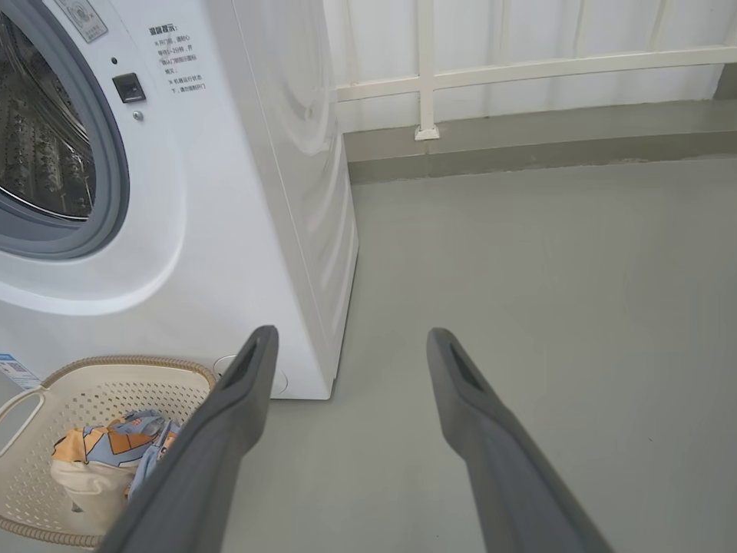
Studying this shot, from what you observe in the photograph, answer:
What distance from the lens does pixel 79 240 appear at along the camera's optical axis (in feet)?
1.318

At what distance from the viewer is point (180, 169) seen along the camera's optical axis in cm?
32.4

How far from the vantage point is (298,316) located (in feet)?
1.409

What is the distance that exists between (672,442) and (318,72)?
0.650 meters

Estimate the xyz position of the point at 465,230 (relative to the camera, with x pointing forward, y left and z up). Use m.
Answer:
(0.860, -0.213, 0.101)

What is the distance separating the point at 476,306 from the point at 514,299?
0.066 m

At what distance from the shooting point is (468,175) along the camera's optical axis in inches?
41.50

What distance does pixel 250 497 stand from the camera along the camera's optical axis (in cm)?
46.4

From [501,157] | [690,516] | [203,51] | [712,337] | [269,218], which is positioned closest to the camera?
[203,51]

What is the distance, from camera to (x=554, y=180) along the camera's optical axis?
977 mm

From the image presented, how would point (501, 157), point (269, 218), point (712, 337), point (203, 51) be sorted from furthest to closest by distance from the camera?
1. point (501, 157)
2. point (712, 337)
3. point (269, 218)
4. point (203, 51)

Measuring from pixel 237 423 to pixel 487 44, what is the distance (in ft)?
3.831

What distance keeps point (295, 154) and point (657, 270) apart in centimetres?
65.1

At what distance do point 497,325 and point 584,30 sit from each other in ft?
2.588

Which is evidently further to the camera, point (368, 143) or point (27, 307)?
point (368, 143)

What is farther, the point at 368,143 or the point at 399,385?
the point at 368,143

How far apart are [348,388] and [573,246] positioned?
20.54 inches

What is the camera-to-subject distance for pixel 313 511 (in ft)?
1.456

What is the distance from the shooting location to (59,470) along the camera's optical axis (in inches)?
16.37

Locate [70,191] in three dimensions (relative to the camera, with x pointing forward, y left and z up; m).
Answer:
(0.502, 0.420, 0.120)

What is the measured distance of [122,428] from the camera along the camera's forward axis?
1.524 ft

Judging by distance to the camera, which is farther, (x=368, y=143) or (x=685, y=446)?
(x=368, y=143)

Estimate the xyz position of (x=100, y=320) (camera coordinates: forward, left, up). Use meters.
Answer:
(0.465, 0.344, -0.057)
